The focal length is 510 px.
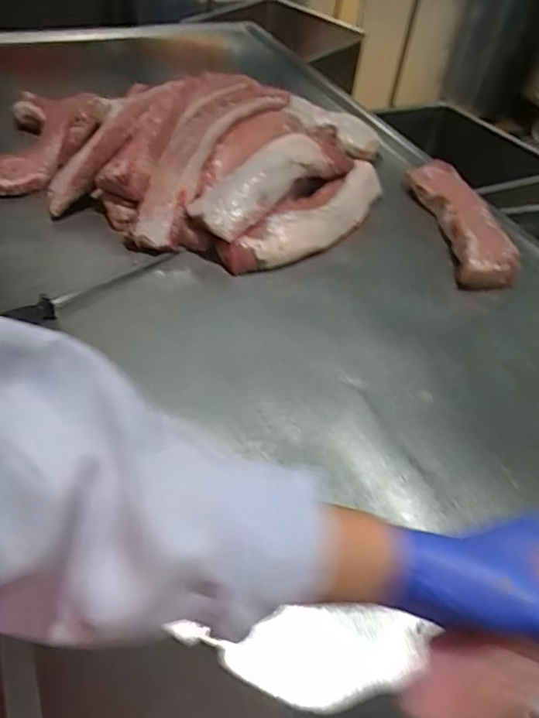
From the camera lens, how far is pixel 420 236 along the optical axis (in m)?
1.160

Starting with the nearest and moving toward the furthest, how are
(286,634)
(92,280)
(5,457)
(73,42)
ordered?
1. (5,457)
2. (286,634)
3. (92,280)
4. (73,42)

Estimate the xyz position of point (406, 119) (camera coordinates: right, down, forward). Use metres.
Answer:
(0.555, -0.967, 2.057)

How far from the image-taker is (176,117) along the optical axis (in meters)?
1.046

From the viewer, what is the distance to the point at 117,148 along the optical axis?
3.435 ft

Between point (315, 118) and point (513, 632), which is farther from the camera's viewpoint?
point (315, 118)

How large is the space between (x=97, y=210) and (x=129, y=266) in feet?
0.663

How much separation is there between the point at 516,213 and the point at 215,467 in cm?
165.9

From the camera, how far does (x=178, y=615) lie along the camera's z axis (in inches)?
12.68

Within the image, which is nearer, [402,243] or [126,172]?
[126,172]

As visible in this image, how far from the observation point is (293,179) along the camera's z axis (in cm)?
106.5

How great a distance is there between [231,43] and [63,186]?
131.7 centimetres

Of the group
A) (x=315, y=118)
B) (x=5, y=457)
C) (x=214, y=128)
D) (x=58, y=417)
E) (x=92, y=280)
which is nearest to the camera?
(x=5, y=457)

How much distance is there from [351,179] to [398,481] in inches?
28.79

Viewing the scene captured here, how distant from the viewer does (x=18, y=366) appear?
0.977 ft

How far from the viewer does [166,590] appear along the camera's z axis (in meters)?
0.312

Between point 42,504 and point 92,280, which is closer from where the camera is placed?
point 42,504

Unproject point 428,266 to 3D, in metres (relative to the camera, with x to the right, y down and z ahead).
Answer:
(0.334, -0.194, 1.071)

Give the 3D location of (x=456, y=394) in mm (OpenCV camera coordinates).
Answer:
(304, 59, 830)

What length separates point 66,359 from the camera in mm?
317

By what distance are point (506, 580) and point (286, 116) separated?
1.181m

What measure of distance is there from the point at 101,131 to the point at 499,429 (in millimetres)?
926

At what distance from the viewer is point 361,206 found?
1.158m
